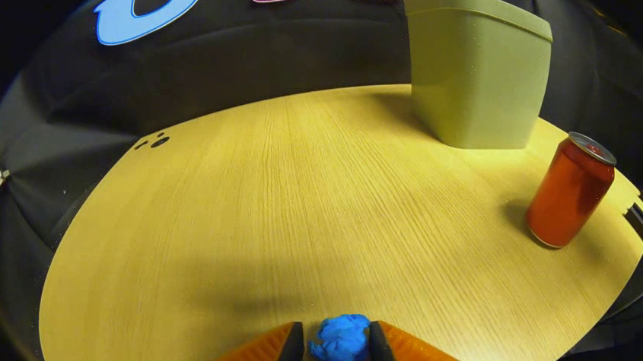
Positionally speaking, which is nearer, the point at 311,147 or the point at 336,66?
the point at 311,147

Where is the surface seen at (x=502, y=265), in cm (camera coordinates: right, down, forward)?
(15.0, 7.3, 14.8)

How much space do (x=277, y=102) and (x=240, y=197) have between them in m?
0.408

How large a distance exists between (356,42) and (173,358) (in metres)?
0.704

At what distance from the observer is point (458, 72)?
0.833 feet

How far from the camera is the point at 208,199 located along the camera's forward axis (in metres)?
0.268

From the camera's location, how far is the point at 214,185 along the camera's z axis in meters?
0.293

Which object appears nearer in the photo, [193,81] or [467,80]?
[467,80]

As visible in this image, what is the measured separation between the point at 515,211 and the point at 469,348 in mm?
172

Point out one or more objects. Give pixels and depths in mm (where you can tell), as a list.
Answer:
- olive-green bin (475, 74): 239 mm
- red pop can (569, 191)
- blue crumpled paper (342, 341): 102 mm
- wooden table (300, 203): 242 mm

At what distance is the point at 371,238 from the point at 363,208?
41 millimetres

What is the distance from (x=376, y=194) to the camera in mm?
242

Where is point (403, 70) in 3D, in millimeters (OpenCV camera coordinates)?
(221, -361, 594)

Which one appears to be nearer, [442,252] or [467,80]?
[442,252]

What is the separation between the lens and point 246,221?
227mm

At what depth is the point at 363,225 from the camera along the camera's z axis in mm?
207

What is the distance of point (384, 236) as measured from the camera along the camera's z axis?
0.193 metres

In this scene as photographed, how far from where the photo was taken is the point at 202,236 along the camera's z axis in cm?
21.5
